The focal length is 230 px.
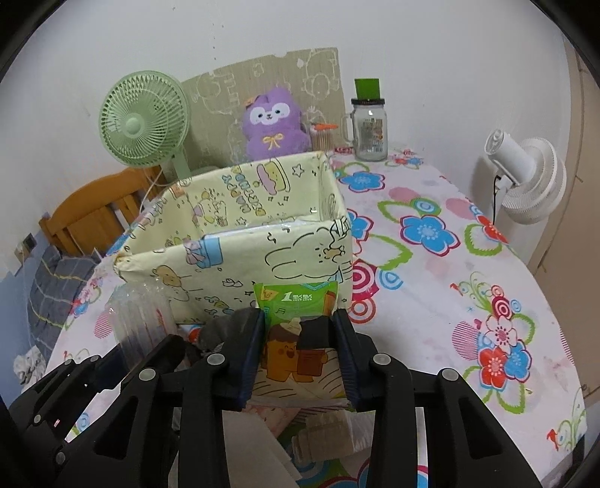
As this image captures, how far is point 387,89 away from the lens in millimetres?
448

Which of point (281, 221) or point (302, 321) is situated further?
point (281, 221)

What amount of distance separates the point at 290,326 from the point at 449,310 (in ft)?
0.514

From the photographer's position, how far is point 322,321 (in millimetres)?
110

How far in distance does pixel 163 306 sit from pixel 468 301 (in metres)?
0.254

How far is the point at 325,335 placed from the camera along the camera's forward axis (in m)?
0.106

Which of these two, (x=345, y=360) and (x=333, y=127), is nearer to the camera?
(x=345, y=360)

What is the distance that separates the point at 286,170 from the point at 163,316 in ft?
0.659

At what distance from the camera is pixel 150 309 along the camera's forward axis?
0.374ft

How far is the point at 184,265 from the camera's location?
0.147 meters

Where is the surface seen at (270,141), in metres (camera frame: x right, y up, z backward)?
(-0.057, 0.242, -0.437)

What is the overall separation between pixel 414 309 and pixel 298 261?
0.394 feet

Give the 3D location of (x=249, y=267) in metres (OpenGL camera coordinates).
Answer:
(-0.033, -0.007, -0.151)

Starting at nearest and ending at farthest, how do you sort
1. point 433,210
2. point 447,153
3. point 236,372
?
1. point 236,372
2. point 433,210
3. point 447,153

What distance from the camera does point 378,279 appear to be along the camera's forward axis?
219mm

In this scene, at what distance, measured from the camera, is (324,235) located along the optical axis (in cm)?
13.6

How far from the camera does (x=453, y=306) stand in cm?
17.8
